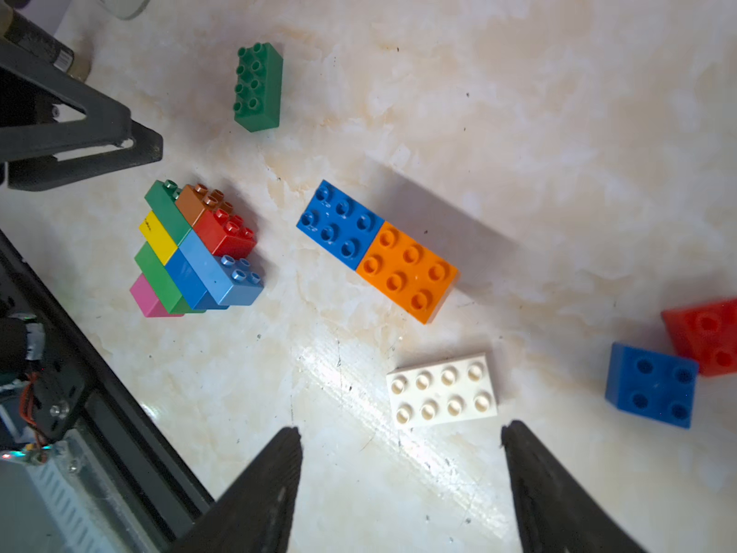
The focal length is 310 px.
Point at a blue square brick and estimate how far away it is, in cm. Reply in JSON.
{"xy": [653, 382], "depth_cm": 16.3}
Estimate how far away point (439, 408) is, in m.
0.192
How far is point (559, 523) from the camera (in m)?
0.065
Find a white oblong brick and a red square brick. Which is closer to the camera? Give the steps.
White oblong brick: at (442, 391), depth ≈ 19.3 cm
Red square brick: at (721, 334), depth ≈ 15.9 cm
Comparison: 15.9 < 19.3
Closer: red square brick
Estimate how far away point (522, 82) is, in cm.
22.9
